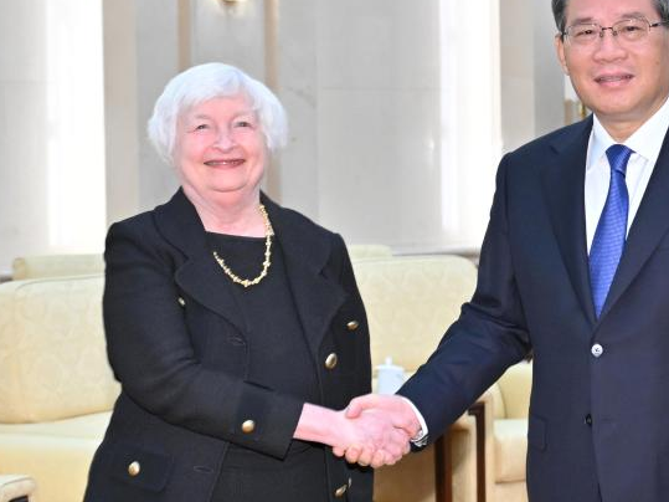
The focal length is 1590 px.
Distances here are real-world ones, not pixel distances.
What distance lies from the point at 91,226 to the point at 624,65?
626cm

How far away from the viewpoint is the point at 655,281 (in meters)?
2.48

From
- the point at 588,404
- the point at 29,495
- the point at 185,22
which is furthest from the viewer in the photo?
the point at 185,22

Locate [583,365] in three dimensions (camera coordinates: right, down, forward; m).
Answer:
(0.40, 0.18, 2.52)

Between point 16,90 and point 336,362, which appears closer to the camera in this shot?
point 336,362

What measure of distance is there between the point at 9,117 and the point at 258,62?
4.42ft

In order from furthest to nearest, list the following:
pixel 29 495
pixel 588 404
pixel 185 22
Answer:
pixel 185 22
pixel 29 495
pixel 588 404

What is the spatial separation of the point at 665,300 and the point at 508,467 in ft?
11.5

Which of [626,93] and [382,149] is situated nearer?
[626,93]

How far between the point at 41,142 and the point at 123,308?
19.4ft

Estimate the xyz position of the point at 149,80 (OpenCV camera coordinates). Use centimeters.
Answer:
(-94, -87, 822)

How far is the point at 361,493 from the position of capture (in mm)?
2840

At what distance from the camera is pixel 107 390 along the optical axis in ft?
17.9

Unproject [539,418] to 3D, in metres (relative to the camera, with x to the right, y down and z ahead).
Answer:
(0.34, 0.28, 2.63)

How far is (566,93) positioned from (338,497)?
7.42 m

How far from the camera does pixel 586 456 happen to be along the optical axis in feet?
8.33

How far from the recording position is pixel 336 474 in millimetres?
2776

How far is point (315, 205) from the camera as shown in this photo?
8950mm

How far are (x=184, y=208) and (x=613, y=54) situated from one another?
2.59ft

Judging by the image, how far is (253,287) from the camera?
2.74m

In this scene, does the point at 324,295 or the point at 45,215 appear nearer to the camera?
the point at 324,295

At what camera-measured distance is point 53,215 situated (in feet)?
27.9

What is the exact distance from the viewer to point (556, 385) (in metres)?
2.58
